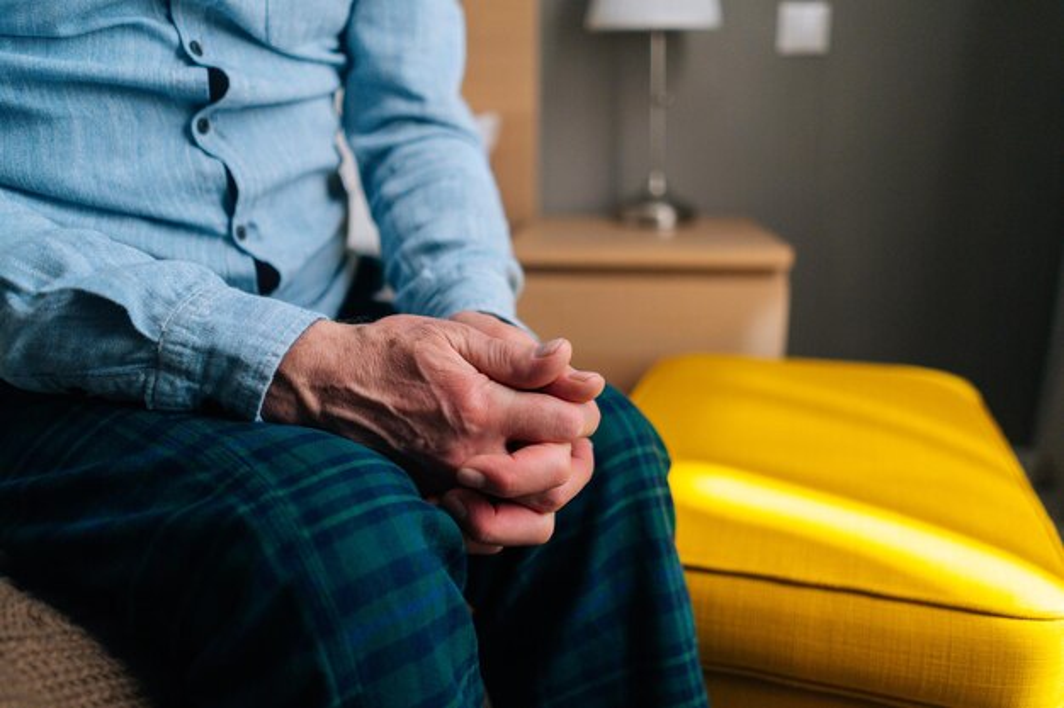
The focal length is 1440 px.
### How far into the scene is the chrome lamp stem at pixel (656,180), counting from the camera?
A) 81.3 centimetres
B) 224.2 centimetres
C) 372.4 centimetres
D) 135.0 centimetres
B)

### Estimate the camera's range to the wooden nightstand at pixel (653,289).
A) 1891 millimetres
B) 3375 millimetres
A)

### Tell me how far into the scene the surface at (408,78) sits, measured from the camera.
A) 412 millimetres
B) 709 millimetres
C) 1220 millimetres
C)

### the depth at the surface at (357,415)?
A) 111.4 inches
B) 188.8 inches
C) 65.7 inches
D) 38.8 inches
D)

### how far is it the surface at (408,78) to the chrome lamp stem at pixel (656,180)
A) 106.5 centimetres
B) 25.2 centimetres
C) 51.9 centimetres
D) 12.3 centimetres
A)

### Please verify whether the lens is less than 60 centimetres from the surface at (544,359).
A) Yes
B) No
B)

